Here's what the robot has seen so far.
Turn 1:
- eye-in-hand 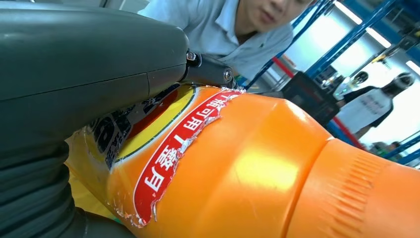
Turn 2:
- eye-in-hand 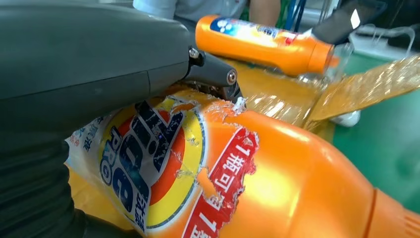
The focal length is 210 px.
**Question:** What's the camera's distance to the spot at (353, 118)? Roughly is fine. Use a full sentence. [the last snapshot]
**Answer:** The distance between the camera and the spot at (353, 118) comes out to 1 foot.

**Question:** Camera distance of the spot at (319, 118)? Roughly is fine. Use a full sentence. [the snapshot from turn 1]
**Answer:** The depth of the spot at (319, 118) is 6 feet.

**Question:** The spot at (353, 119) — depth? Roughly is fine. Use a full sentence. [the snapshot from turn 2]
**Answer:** The camera sees the spot at (353, 119) at a depth of 1 foot.

